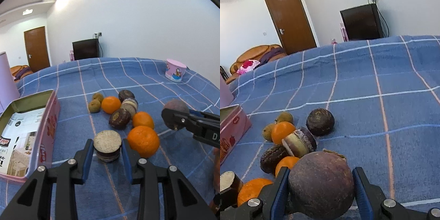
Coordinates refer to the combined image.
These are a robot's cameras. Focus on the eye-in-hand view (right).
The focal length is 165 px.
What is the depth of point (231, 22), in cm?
309.2
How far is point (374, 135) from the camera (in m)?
0.188
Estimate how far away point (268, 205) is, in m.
0.074
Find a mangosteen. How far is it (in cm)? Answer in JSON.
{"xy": [322, 190], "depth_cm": 9.1}
